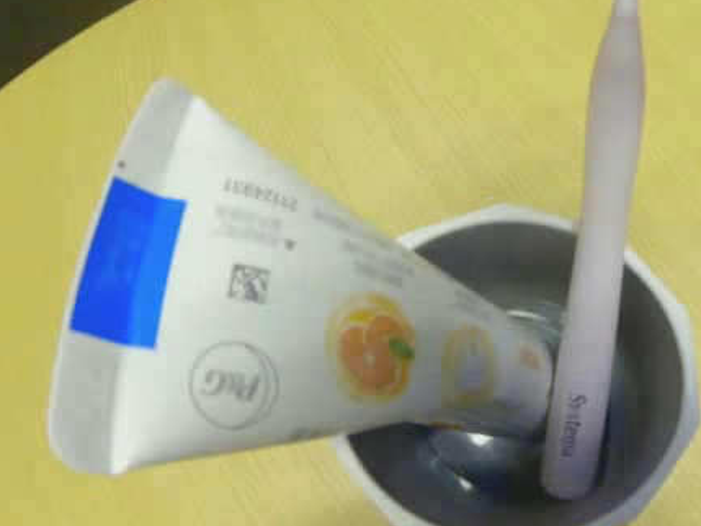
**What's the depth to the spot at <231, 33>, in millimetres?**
294 millimetres.

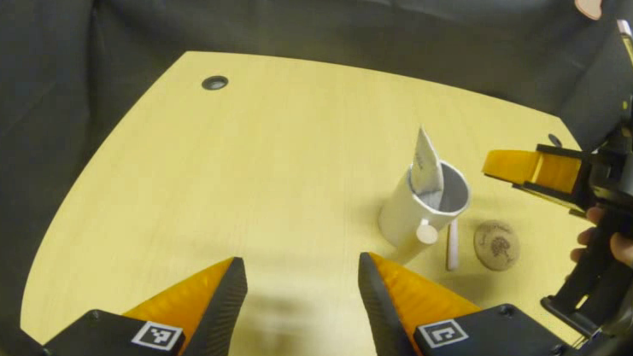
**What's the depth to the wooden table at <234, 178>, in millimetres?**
410 millimetres.

